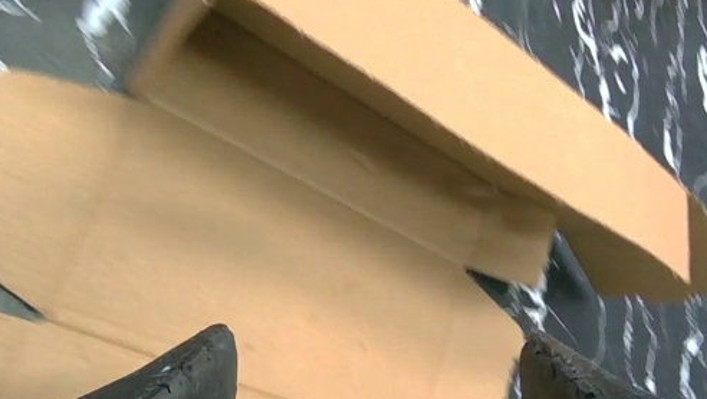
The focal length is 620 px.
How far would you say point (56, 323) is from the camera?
0.22 meters

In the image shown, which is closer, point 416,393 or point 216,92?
point 216,92

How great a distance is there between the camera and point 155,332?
0.23 meters

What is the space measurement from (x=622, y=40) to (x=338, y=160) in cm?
25.0

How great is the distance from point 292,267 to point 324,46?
0.11 m

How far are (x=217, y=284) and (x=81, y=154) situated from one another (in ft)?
0.23

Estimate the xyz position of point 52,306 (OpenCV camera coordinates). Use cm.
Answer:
(-10.5, 3.8, 21.9)

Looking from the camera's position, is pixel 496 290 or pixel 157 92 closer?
pixel 157 92

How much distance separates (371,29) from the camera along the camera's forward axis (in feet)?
0.63

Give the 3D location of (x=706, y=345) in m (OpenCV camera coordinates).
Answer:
(0.254, 0.104, 0.423)

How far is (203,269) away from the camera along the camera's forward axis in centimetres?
24.9

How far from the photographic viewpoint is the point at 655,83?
1.442 ft

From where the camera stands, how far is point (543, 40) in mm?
381

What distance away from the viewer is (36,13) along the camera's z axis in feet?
0.77

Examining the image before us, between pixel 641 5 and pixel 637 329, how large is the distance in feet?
0.76

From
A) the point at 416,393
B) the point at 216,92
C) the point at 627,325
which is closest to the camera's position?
the point at 216,92

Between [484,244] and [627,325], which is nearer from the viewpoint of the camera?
[484,244]

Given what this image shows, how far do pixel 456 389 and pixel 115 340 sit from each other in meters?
0.16

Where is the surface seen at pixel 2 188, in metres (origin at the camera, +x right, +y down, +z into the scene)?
(-0.120, -0.003, 0.218)

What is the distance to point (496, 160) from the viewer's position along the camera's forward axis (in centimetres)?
20.9

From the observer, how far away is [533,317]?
34.0cm

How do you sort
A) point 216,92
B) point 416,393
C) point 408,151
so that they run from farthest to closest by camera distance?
point 408,151
point 416,393
point 216,92

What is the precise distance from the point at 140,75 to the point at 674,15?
0.40 meters
